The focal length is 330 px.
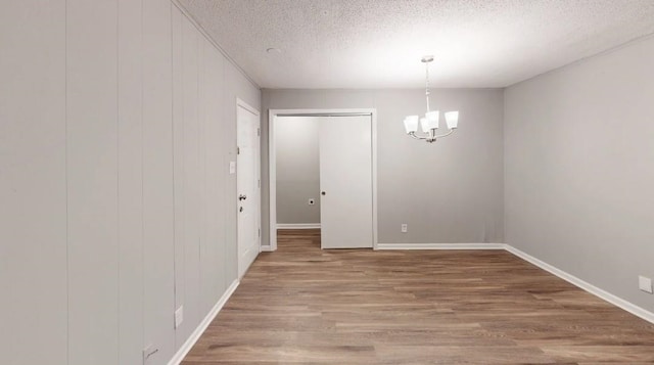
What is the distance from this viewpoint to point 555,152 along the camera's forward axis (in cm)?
396

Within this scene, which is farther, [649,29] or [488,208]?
[488,208]

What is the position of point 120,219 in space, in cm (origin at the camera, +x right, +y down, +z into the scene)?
(-100, 18, 159)

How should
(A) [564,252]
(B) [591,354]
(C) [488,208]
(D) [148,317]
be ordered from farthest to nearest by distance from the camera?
(C) [488,208] → (A) [564,252] → (B) [591,354] → (D) [148,317]

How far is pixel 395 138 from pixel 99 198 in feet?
13.9

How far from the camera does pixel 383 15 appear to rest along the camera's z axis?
2.47 metres

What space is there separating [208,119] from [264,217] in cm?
246

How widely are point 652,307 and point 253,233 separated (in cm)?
421

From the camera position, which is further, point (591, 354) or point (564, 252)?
point (564, 252)

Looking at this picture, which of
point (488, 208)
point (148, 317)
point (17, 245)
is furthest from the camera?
point (488, 208)

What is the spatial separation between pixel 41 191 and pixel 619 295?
14.3 ft

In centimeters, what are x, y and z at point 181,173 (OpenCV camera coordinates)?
(-101, -6, 229)

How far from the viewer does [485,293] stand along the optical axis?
3.39 m

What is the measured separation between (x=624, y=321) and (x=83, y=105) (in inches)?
160

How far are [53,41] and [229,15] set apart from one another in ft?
4.79

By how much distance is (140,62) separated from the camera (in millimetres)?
1786

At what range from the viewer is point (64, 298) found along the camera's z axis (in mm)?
1247

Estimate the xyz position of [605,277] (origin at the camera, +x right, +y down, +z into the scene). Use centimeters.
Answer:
(277, 95, 328)

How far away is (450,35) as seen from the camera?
2850mm

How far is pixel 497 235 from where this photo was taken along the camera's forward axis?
5125 mm

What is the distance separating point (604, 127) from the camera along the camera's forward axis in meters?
3.27

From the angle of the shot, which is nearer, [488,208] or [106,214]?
[106,214]

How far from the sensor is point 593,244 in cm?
344
